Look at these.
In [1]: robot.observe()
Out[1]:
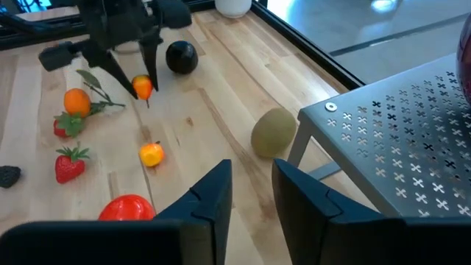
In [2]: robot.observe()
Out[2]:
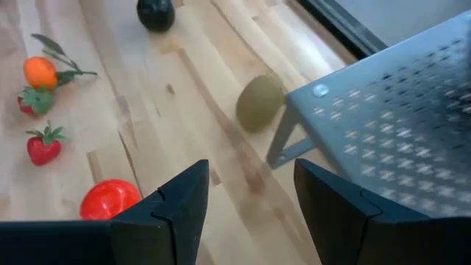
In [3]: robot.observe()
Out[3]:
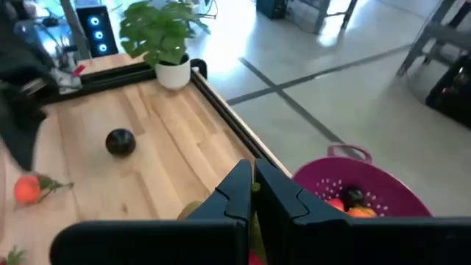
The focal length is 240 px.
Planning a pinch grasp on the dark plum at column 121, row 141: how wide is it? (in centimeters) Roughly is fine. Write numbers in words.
Six centimetres
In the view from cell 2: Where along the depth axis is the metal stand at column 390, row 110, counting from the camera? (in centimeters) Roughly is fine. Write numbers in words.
Seventeen centimetres
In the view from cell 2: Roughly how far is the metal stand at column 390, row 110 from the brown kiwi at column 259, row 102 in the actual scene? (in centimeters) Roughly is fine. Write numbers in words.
Fourteen centimetres
